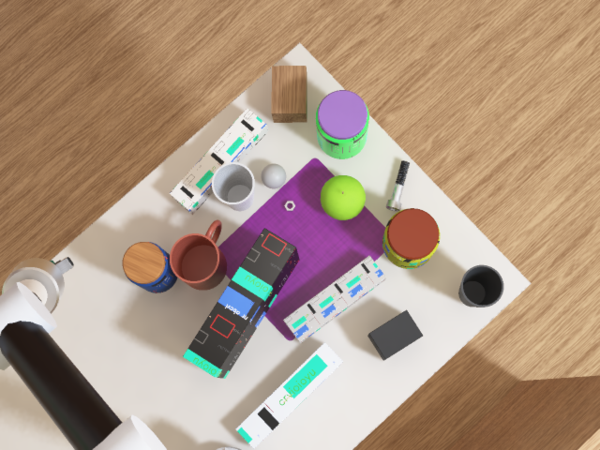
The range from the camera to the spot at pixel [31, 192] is 2.60 m.
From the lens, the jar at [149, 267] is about 1.50 m away.
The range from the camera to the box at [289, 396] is 1.55 m.
